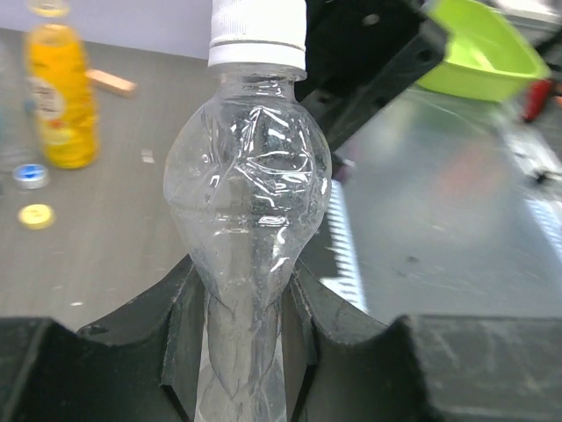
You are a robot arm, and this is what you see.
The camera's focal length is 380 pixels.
(1) At what distance from the camera does the surface at [18, 177] appear? Reply in plain English.
Solution: The distance between the lens and the surface at [18, 177] is 44.8cm.
(2) 70cm — is the surface at [531, 107] closer than that to the camera?
Solution: no
(3) Compute the depth of the surface at [307, 399] in camera coordinates. Reply in plain English.
Solution: The distance between the camera and the surface at [307, 399] comes out to 7.4cm.
(4) i need the depth for the surface at [43, 291]
Reply in plain English.
Solution: The surface at [43, 291] is at a depth of 38.3cm.
(5) For this image, determine the depth of the surface at [238, 339]. Reply in plain English.
Solution: The z-distance from the camera to the surface at [238, 339] is 11.1cm.
